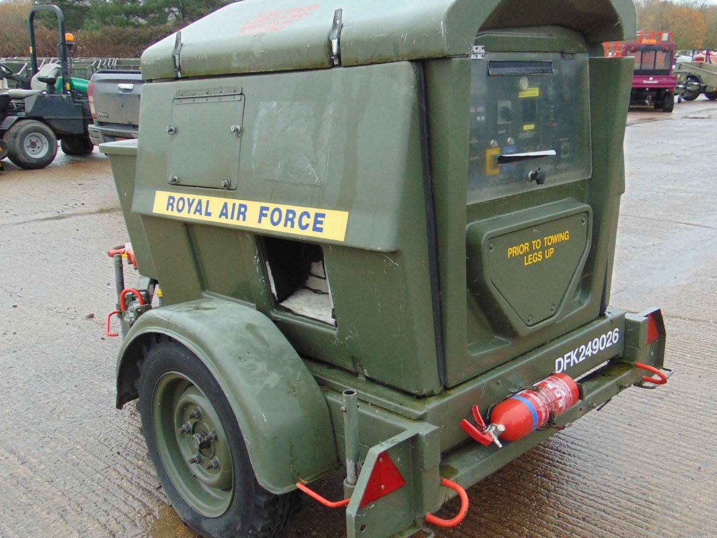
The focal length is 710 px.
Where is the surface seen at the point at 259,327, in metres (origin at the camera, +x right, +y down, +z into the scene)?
(-0.36, 0.21, 2.61)

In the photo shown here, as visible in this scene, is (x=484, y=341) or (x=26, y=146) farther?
(x=26, y=146)

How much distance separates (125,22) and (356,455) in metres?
37.8

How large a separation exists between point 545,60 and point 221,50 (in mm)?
1195

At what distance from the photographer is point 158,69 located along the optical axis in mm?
2982

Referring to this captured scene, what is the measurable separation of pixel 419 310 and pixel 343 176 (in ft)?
1.60

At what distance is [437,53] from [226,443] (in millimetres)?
1538

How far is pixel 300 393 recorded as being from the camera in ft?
8.02

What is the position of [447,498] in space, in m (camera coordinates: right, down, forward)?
(0.28, 0.73, 2.24)

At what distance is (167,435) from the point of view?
2963 mm

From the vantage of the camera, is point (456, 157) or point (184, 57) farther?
point (184, 57)

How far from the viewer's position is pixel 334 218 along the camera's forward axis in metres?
2.28

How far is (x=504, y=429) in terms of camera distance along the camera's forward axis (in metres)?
2.36

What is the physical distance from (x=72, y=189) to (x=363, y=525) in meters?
9.21

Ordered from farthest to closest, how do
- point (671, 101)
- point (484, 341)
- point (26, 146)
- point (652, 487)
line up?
point (671, 101) → point (26, 146) → point (652, 487) → point (484, 341)

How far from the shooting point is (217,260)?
2.94m

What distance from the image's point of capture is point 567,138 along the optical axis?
2.76m

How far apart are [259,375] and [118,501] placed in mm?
1163

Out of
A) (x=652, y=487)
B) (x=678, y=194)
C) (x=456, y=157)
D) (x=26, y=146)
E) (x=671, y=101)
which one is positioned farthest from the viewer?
(x=671, y=101)

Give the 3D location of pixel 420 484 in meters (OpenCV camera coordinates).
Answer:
(0.19, 0.67, 2.19)

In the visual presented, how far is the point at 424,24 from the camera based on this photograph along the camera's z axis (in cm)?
201

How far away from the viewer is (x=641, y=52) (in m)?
21.3
